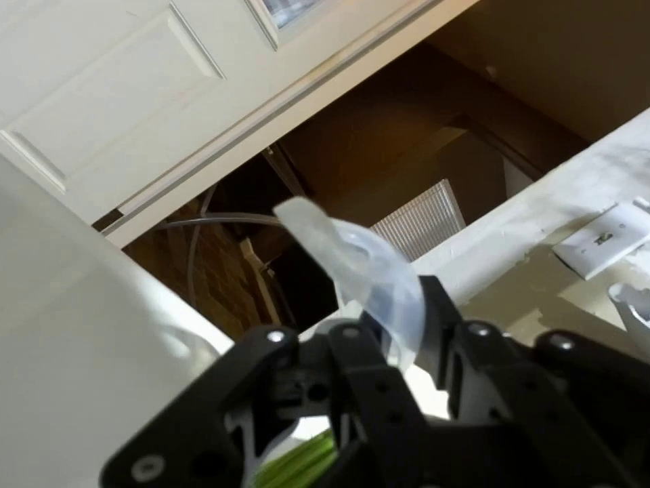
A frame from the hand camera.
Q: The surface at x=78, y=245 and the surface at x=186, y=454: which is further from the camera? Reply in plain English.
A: The surface at x=78, y=245 lies farther out.
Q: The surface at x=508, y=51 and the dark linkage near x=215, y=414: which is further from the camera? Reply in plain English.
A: The surface at x=508, y=51 lies farther out.
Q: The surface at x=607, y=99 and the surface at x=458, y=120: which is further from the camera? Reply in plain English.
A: The surface at x=458, y=120 lies farther out.
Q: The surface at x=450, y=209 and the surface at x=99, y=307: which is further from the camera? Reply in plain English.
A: The surface at x=450, y=209 lies farther out.
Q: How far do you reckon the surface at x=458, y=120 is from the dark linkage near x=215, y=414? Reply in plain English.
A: I get 4.1m.
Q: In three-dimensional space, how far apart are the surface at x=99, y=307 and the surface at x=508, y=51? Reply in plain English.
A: 3.7m
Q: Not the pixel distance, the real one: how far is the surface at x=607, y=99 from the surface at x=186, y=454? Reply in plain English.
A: Just about 3.2m.
